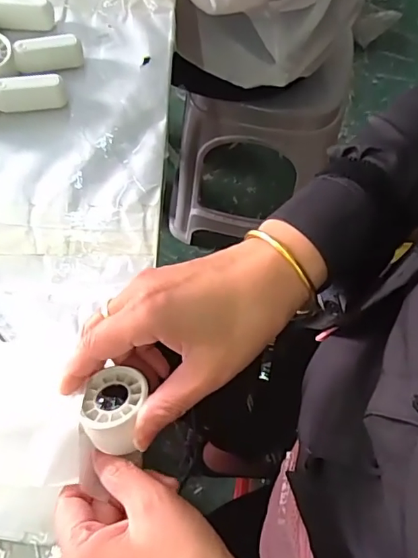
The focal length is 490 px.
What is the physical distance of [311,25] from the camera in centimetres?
63.7

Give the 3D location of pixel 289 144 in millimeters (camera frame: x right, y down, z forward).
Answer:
(144, -242, 894)

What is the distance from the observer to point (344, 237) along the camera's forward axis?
306mm

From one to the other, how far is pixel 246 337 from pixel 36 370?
17.5 cm

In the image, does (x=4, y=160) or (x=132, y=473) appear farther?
(x=4, y=160)

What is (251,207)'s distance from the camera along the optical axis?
4.141 feet

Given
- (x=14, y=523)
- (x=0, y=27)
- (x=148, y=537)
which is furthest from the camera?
(x=0, y=27)

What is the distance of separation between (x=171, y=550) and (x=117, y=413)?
82 millimetres

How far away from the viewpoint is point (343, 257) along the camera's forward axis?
31.4 cm

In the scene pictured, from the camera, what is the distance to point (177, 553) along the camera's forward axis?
0.808 feet

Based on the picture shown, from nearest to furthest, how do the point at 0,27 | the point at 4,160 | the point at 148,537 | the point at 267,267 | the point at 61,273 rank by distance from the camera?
the point at 148,537
the point at 267,267
the point at 61,273
the point at 4,160
the point at 0,27

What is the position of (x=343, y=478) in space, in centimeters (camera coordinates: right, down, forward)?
(8.1, 12.1, 30.8)

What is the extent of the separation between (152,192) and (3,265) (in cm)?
14.1

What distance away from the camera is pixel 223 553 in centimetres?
25.5

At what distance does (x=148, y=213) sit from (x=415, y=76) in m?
1.34

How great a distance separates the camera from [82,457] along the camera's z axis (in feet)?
1.01

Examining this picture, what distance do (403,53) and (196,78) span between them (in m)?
0.98

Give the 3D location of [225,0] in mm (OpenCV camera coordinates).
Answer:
(18, -312, 551)

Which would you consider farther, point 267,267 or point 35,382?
point 35,382

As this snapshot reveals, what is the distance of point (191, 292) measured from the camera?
273mm

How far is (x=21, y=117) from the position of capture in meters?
0.46

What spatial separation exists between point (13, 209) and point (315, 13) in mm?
456

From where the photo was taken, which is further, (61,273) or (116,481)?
(61,273)
